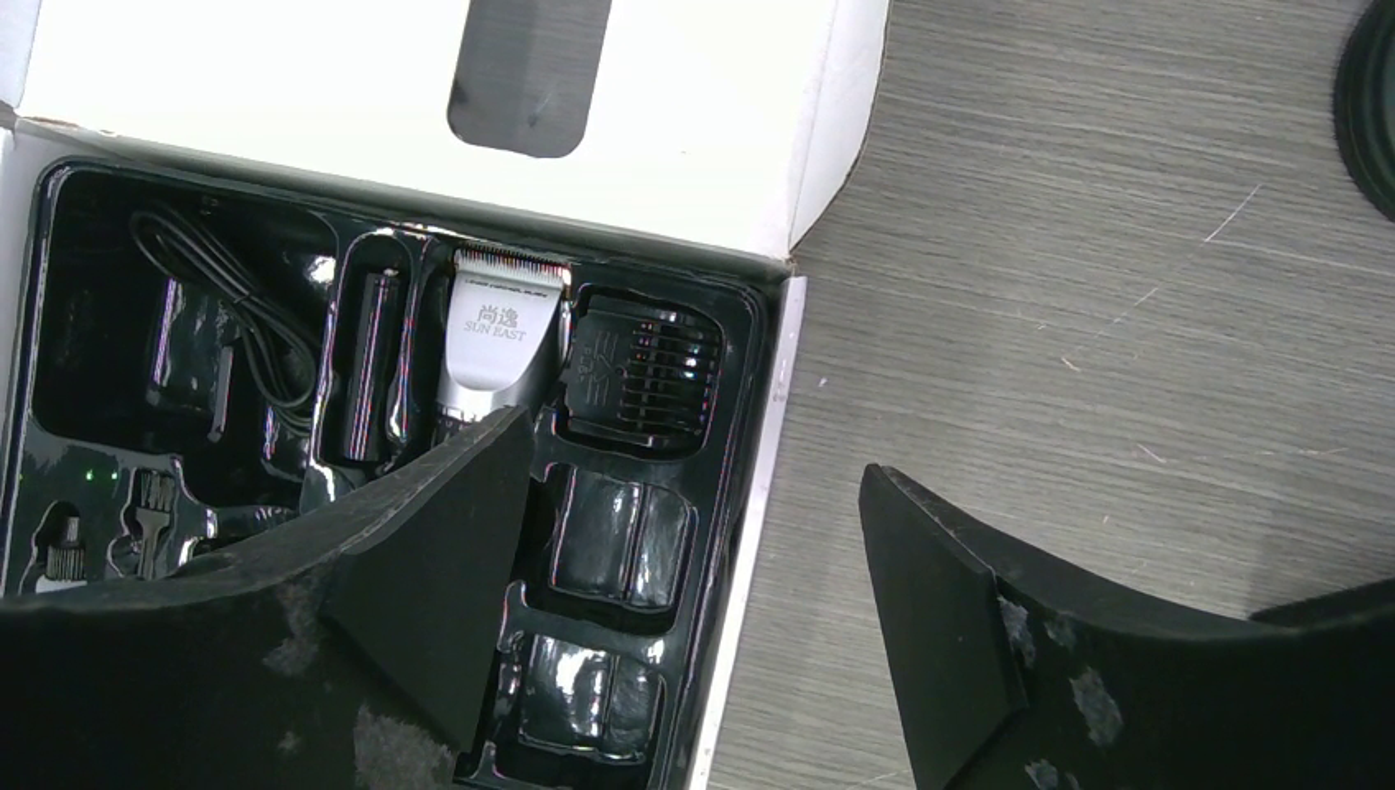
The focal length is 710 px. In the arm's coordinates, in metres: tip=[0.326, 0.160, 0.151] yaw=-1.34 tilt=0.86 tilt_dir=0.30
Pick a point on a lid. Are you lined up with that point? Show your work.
Lid: pixel (642, 116)
Going straight down, the gripper lands at: (712, 441)
Error right in the picture: about -0.022 m
Error up in the picture: about 0.102 m
Picture right, in the arm's axes = (cos(yaw), sin(yaw)) = (cos(-1.34), sin(-1.34)) = (0.229, -0.973)
Picture up, in the arm's axes = (-sin(yaw), cos(yaw)) = (0.973, 0.229)
Move = error right * picture right + error up * picture up = -0.022 * (0.229, -0.973) + 0.102 * (0.973, 0.229) = (0.094, 0.045) m
Target = tip + move = (0.326, 0.160) + (0.094, 0.045) = (0.420, 0.205) m
Distance to move = sqrt(0.094^2 + 0.045^2) = 0.104 m
Lined up (within 0.02 m)? 0.104 >= 0.02, so no
